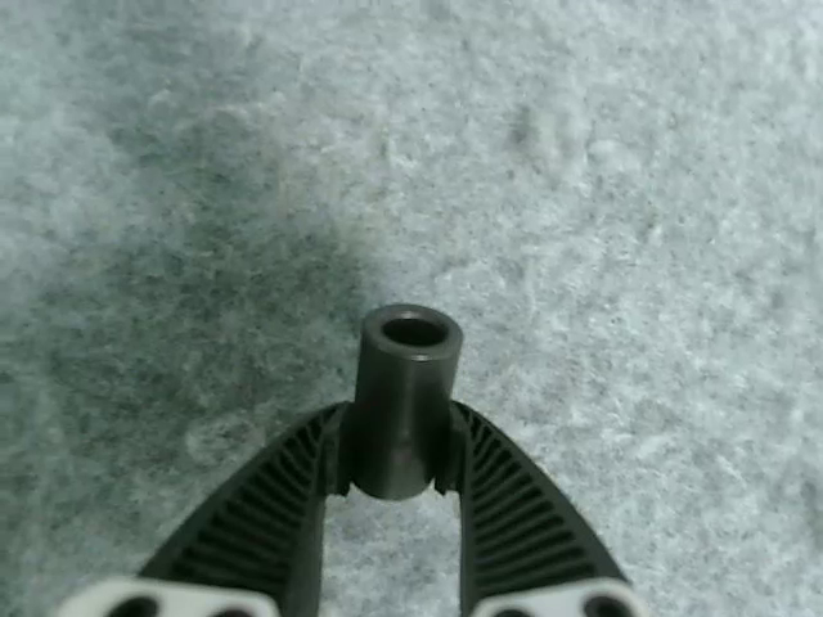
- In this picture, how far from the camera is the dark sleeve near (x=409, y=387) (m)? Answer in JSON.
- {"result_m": 0.107}
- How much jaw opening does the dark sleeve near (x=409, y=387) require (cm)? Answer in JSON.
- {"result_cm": 1.9}
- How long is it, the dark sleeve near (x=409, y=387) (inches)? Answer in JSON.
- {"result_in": 1.6}
